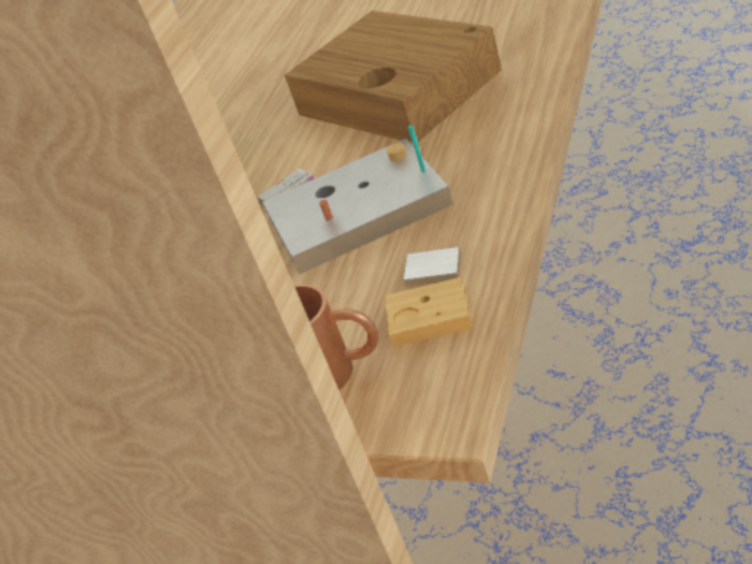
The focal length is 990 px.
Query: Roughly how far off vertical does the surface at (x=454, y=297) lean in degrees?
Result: 90 deg.
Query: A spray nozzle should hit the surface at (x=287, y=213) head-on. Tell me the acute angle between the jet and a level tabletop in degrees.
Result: 90 deg.
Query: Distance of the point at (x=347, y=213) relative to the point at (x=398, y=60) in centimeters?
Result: 26.6 cm.
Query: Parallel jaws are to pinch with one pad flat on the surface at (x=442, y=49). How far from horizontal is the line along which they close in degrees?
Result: 90 deg.
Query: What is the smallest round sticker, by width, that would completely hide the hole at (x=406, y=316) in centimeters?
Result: 2.6 cm.
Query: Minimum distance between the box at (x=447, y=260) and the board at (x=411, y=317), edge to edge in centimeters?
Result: 1.7 cm.
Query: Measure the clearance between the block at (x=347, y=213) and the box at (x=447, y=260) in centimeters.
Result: 5.9 cm.
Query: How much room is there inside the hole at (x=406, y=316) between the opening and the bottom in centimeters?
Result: 0.4 cm.
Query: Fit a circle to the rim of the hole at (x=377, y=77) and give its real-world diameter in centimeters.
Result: 4.9 cm.
